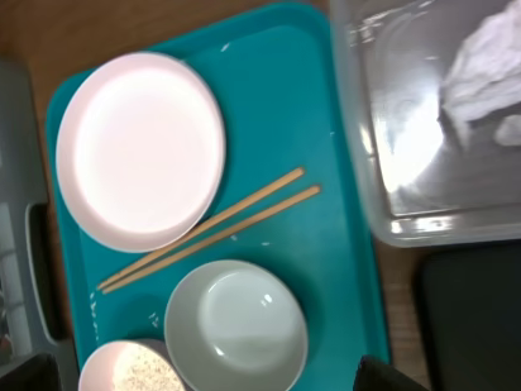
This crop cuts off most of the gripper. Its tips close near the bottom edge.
The bowl @ (x=235, y=327) is located 284 mm from the end effector's fingertips.
The horizontal and vertical correction to target the teal tray @ (x=261, y=55) is 46 mm to the right and 59 mm up.
For alignment with the white plate @ (x=142, y=134), the direction of travel is left.
